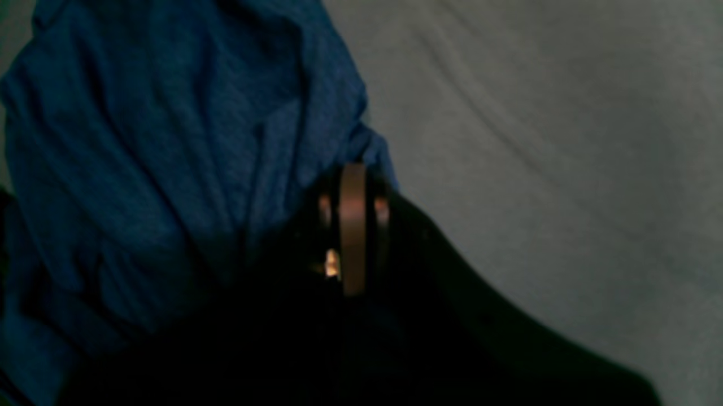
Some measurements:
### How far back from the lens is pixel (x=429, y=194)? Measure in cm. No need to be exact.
11

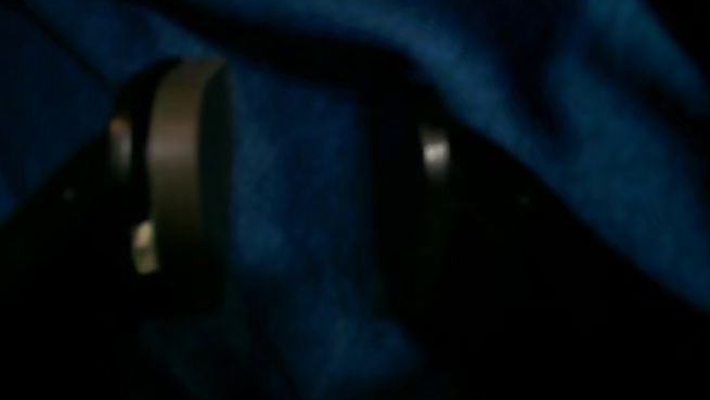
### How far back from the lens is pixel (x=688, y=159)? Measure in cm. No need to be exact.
10

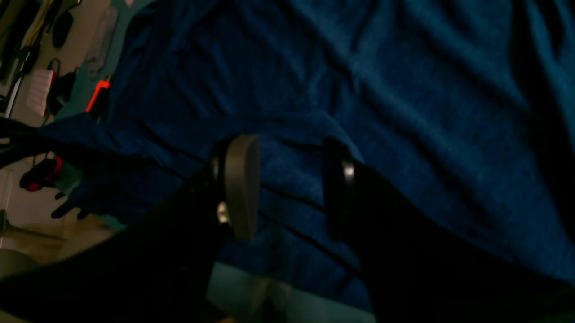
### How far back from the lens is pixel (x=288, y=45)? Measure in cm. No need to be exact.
24

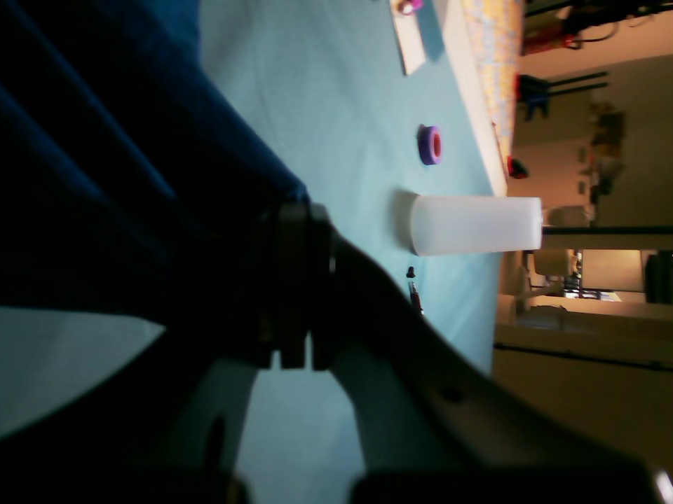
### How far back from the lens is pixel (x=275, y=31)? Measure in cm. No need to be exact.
25

